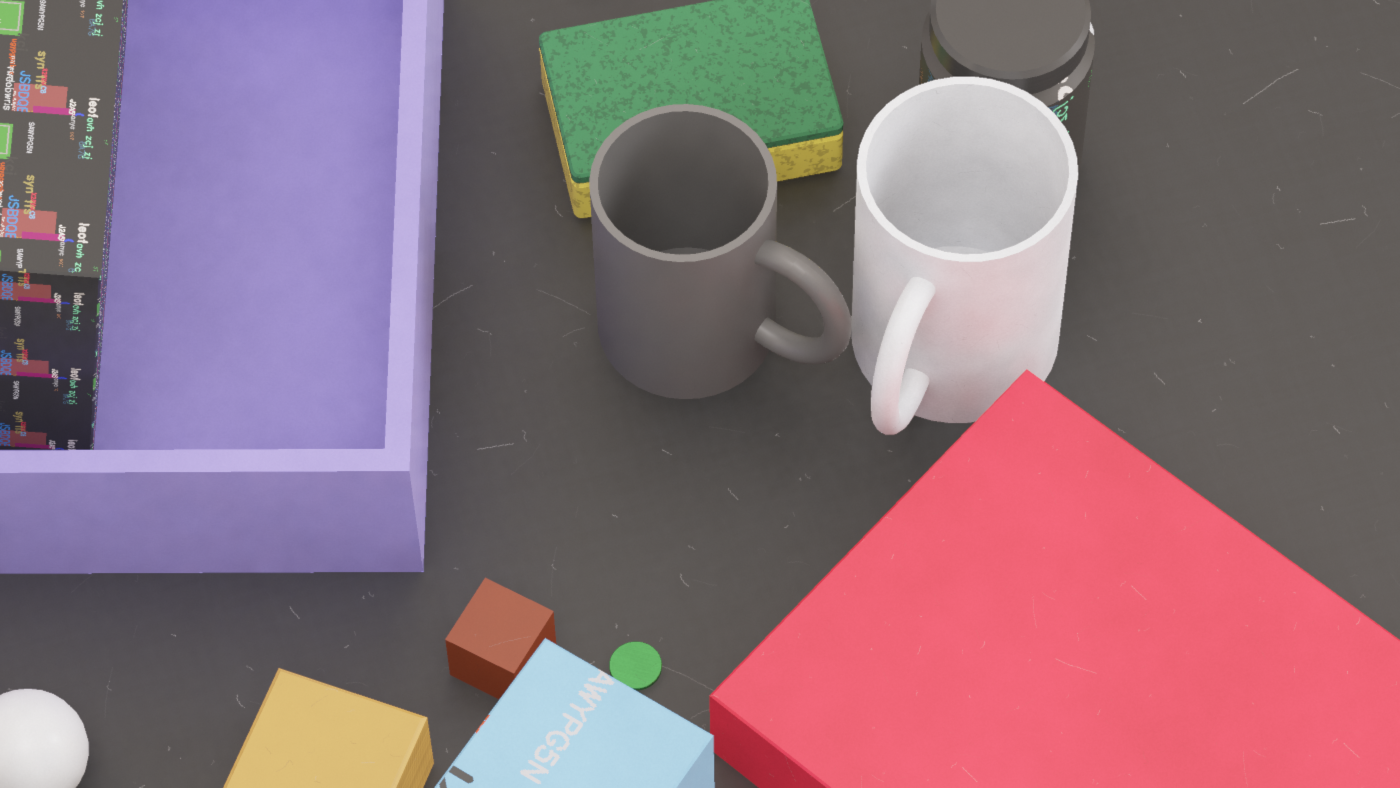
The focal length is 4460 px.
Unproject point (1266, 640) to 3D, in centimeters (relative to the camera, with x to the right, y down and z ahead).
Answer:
(19.7, 8.6, 154.8)

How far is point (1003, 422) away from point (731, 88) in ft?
0.596

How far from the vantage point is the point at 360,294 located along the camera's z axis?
1671 mm

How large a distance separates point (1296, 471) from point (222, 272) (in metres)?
0.407

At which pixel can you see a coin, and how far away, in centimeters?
(636, 665), 159.3 centimeters

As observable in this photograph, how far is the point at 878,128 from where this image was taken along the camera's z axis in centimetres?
157.6

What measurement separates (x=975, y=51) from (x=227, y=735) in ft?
1.190

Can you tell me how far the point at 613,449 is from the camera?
5.381ft

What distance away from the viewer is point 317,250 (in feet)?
5.515

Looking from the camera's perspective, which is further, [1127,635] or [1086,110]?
[1086,110]

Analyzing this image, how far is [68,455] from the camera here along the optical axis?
1.555 metres

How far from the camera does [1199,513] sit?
157.3 cm

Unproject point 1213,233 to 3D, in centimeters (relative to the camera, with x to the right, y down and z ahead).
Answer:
(19.4, -6.1, 168.4)

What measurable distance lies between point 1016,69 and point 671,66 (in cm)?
15.1

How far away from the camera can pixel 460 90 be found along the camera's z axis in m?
1.720

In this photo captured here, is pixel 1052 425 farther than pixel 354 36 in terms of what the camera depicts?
No

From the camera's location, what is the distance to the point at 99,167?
151.2cm

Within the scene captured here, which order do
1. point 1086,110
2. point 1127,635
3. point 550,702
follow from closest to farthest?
point 550,702, point 1127,635, point 1086,110
